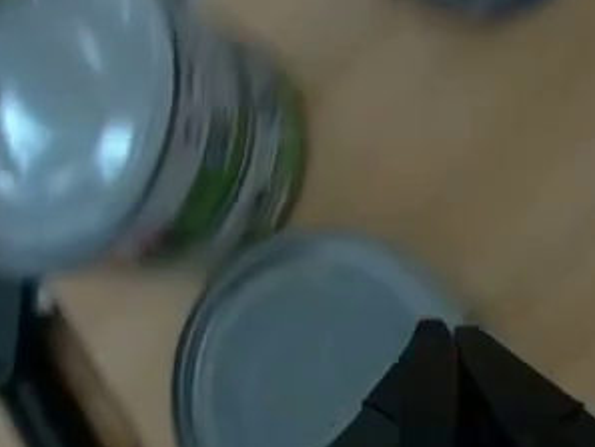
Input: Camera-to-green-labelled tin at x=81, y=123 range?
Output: around 168 mm
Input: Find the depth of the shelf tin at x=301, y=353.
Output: around 166 mm
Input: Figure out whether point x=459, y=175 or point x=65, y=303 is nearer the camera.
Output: point x=459, y=175
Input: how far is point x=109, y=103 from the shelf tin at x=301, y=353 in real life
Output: around 77 mm
